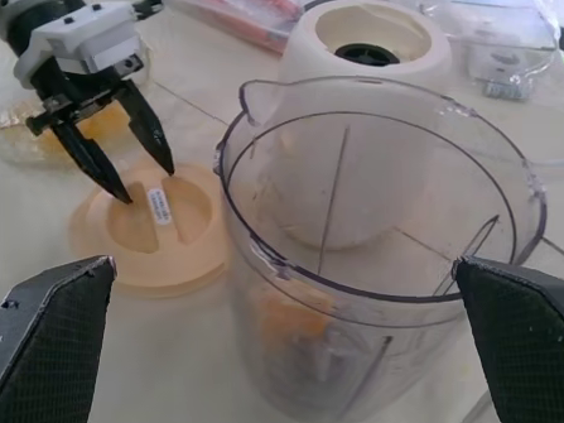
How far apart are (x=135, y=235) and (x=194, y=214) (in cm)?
5.0

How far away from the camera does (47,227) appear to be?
1.272 feet

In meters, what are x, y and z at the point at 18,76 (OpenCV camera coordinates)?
(-0.164, -0.084, 0.303)

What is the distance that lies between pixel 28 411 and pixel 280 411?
26.0 centimetres

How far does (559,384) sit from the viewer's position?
7.0 centimetres

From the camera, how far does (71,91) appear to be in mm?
305

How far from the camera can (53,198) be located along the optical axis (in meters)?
0.409

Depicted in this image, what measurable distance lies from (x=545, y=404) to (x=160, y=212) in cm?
34.4

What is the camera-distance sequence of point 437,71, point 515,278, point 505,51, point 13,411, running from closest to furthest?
point 13,411 < point 515,278 < point 437,71 < point 505,51

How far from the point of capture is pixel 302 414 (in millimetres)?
298

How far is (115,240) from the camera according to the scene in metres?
0.374

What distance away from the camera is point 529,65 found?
0.565 m

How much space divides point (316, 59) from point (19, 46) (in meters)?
0.182

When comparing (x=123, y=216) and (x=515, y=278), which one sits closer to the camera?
(x=515, y=278)

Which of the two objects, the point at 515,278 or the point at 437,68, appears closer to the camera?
the point at 515,278

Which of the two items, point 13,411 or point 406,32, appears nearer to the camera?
point 13,411

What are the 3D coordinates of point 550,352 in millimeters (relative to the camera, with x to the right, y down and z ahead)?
(38, 20, 72)

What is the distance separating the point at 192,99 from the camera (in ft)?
1.748

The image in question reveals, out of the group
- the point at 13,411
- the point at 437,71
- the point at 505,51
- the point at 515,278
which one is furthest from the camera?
the point at 505,51

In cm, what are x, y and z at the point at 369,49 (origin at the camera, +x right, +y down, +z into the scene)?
(5.7, -10.6, 33.8)

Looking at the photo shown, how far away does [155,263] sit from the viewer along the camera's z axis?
35.9cm

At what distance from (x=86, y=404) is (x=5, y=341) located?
2.4 centimetres

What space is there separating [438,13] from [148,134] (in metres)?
0.400
